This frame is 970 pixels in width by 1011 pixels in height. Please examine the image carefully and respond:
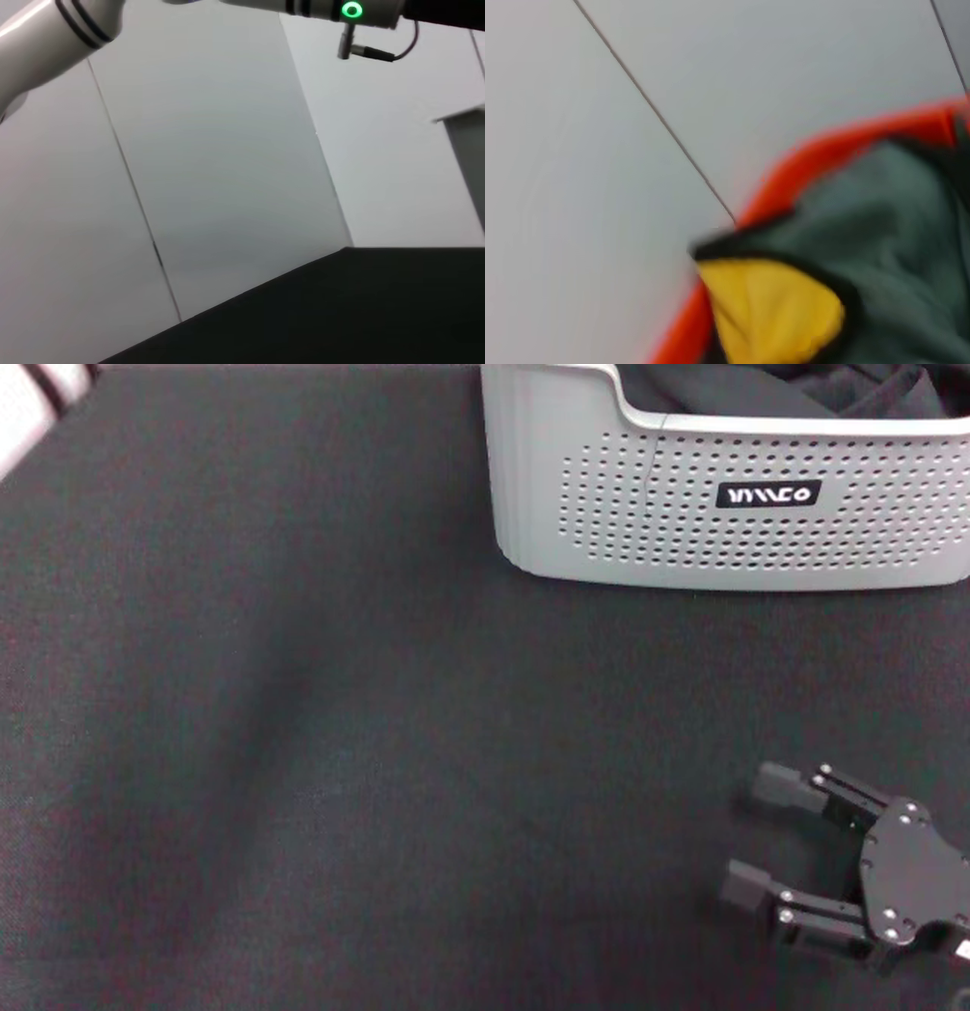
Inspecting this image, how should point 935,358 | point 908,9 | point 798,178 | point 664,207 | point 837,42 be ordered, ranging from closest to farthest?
1. point 935,358
2. point 664,207
3. point 798,178
4. point 837,42
5. point 908,9

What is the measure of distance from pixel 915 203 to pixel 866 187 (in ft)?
0.084

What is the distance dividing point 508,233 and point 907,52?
0.402 m

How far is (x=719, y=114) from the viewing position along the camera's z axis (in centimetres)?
37.4

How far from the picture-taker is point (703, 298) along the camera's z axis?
334mm

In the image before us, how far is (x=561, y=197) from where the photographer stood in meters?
0.285

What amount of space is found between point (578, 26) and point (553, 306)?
14.0cm

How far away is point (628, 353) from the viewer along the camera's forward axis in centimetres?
30.5

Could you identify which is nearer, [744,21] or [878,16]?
[744,21]

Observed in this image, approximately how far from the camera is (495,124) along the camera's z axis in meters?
0.265

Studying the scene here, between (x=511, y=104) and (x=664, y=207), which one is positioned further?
(x=664, y=207)

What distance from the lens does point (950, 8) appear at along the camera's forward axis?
0.567 m

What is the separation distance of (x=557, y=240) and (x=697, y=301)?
92 millimetres

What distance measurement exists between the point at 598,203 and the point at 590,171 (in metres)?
0.017

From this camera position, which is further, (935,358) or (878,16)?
(878,16)

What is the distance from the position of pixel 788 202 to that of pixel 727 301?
109 mm

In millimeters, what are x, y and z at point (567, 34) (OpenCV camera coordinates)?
(-80, -74, 298)

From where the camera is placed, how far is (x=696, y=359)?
0.321 m

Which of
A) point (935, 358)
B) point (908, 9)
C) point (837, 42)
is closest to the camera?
point (935, 358)

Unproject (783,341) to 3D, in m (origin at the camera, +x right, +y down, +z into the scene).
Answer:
(0.026, 0.075, 0.275)

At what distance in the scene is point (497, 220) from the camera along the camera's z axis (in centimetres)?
26.2

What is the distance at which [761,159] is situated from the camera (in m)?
0.394

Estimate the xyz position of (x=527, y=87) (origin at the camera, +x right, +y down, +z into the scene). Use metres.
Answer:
(-0.093, -0.044, 0.279)
